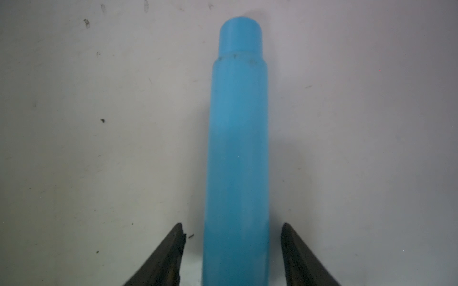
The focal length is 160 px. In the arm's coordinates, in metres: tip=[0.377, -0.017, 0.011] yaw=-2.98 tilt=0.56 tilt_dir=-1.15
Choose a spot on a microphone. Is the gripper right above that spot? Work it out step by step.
Microphone: pixel (237, 124)
Going straight down, the gripper lands at: (231, 233)
Error right in the image: about 0.006 m
Error up in the image: about 0.057 m
Image right, in the arm's axes = (cos(yaw), sin(yaw)) = (cos(-2.98), sin(-2.98)) = (-0.987, -0.161)
Image up, in the arm's axes = (-sin(yaw), cos(yaw)) = (0.161, -0.987)
Move = error right * image right + error up * image up = 0.006 * (-0.987, -0.161) + 0.057 * (0.161, -0.987) = (0.003, -0.057) m
Goal = tip + move = (0.377, -0.017) + (0.003, -0.057) = (0.380, -0.074) m
Length of the move = sqrt(0.003^2 + (-0.057)^2) = 0.057 m
Lined up (within 0.02 m)? 0.057 >= 0.02, so no
